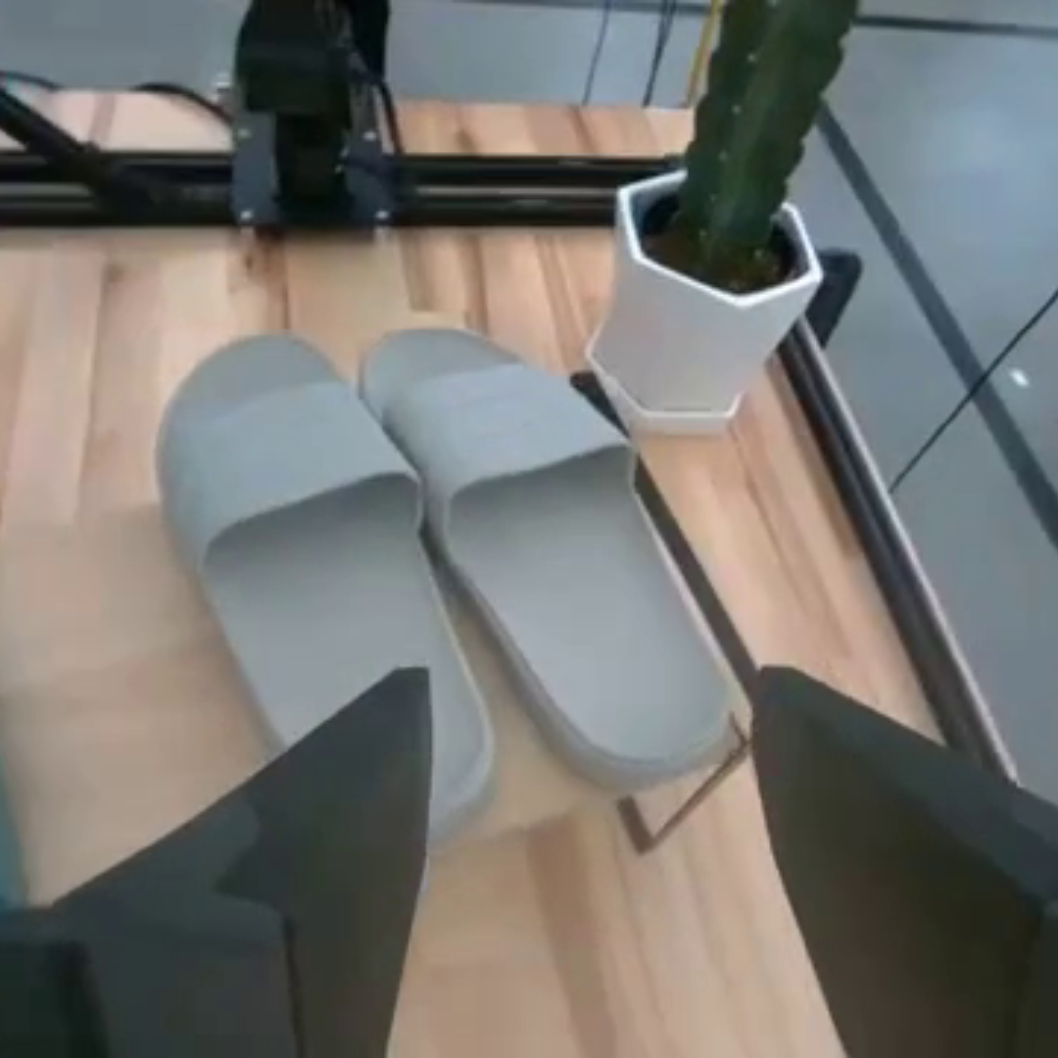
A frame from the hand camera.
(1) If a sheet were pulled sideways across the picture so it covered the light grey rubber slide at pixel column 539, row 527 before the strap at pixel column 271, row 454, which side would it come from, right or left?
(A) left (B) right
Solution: B
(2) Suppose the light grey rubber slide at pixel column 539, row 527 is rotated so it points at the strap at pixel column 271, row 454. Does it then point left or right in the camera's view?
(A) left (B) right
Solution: A
